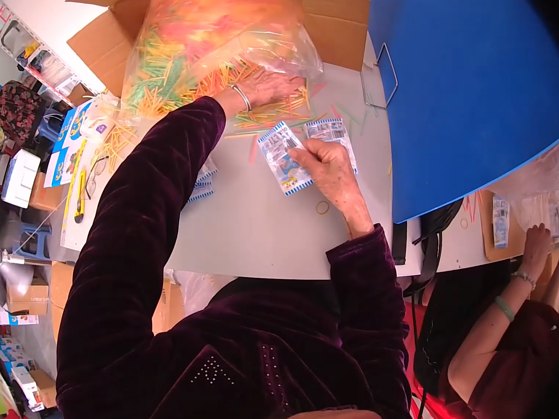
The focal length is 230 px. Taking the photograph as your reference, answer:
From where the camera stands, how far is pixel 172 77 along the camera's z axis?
0.368m

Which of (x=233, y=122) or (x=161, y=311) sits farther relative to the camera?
(x=161, y=311)

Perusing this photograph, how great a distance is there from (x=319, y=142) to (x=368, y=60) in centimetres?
34.6

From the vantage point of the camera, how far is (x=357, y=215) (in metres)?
0.274

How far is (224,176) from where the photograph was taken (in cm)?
38.6

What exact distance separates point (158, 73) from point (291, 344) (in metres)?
0.533

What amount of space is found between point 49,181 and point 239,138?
45.13 inches

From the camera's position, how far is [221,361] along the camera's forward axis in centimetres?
14.8

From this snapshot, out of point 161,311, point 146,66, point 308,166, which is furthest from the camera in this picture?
point 161,311

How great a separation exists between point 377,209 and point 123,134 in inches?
23.21

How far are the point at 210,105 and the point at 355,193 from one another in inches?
8.98

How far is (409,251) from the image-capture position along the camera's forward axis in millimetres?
332

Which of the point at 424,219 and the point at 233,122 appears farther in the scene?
the point at 233,122

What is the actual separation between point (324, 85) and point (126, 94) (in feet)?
1.465

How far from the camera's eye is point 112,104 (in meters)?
0.426

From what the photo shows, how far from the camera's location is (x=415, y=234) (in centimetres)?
34.8

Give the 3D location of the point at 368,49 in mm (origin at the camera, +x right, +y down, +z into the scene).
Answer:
(245, -405, 438)

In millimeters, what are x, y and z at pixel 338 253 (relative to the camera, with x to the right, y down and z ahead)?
(83, 60, 304)

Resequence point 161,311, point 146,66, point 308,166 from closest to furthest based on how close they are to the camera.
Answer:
1. point 308,166
2. point 146,66
3. point 161,311

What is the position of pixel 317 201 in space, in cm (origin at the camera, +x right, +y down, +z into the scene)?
(6.2, -1.4, 36.5)

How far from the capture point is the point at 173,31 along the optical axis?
0.355 metres

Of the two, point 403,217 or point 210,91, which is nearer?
point 403,217

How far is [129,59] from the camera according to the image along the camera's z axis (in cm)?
34.2
